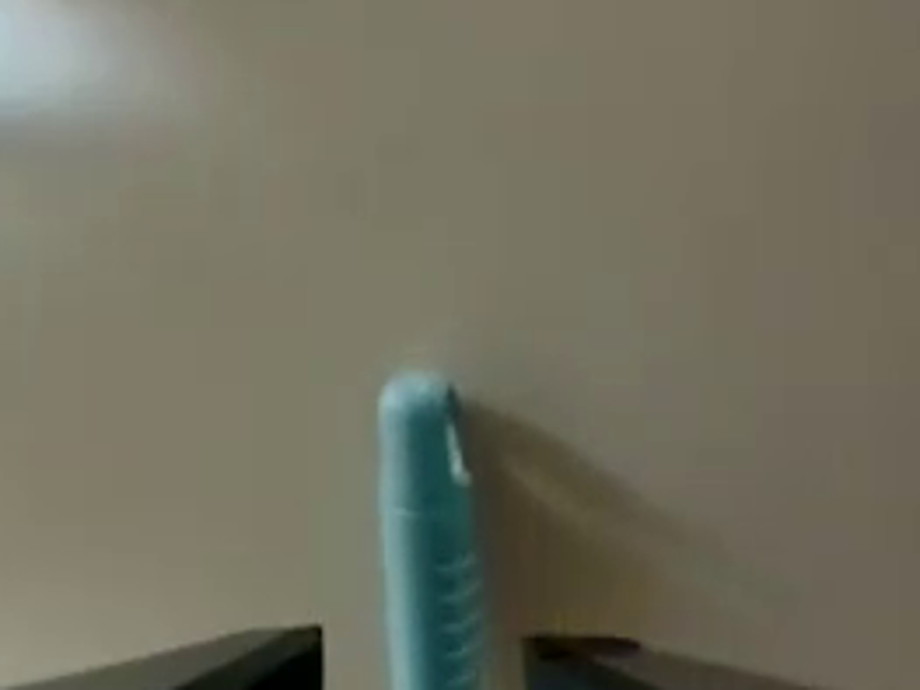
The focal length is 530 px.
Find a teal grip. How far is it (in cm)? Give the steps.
Location: (432, 569)
Edge pixels: (386, 571), (477, 566)
Apparent size = √((477 - 386)² + (571 - 566)²) = 91 px
Real size ≈ 2.3 cm
Depth = focal length × real size / apparent size = 530 × 2.3 / 91 = 13.4 cm
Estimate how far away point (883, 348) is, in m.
0.12
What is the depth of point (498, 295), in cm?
13.4
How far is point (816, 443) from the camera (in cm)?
12.0
